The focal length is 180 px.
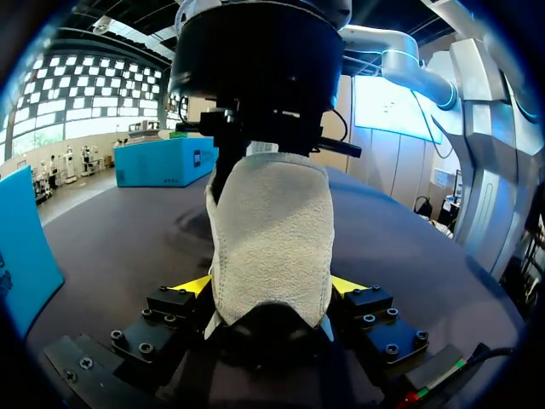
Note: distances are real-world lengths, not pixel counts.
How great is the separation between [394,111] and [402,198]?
1327mm

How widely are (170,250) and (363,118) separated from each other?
2.158m

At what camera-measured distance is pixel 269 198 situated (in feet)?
0.264

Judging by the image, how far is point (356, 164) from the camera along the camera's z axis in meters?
2.089

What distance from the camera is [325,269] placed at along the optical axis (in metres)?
0.080

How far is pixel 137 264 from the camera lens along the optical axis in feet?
0.528

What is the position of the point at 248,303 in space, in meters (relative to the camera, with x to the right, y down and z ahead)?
(-0.010, 0.043, 0.072)

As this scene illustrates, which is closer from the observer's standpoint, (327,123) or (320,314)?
(320,314)

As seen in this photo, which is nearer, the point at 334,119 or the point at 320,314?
the point at 320,314

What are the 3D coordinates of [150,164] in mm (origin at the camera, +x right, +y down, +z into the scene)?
(-361, -133, 439)

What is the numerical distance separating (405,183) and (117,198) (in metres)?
2.922

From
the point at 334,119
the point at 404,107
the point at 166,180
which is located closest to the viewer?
the point at 166,180

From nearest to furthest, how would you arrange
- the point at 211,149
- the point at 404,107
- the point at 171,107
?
the point at 211,149 < the point at 404,107 < the point at 171,107

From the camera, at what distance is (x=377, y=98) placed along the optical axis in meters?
1.456

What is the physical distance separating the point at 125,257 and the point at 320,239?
0.749 ft

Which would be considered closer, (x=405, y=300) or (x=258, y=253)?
(x=258, y=253)

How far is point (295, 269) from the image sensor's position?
0.076 meters

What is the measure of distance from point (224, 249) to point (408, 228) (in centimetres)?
36.5

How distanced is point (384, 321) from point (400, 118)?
210.1cm

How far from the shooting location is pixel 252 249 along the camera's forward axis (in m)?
0.078

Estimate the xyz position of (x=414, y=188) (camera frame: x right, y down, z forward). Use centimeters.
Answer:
(209.9, -29.2, 201.8)

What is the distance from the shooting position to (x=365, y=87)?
1.500 m

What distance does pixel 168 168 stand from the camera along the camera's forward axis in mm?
447
